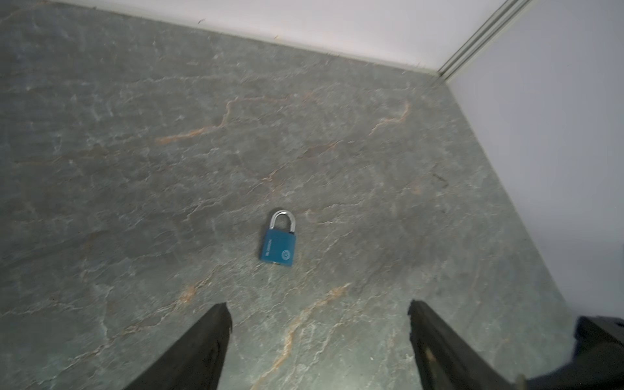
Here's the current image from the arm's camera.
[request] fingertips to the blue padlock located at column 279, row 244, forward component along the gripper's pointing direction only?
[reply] I'd say 0.142m.
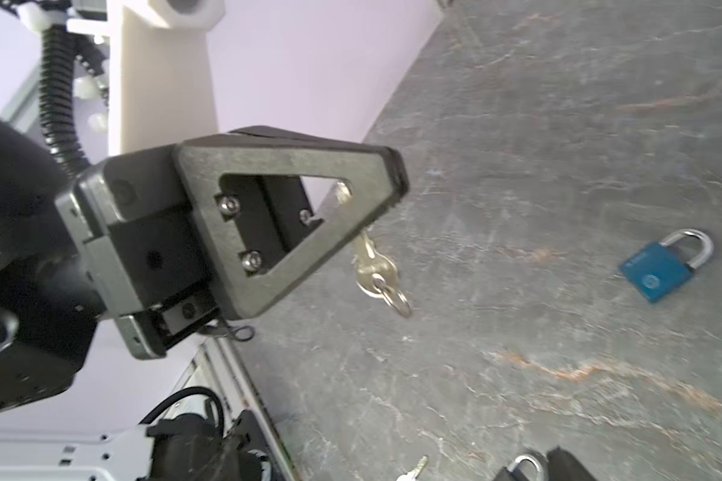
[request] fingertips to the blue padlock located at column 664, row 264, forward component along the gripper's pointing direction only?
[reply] I'd say 0.214m.
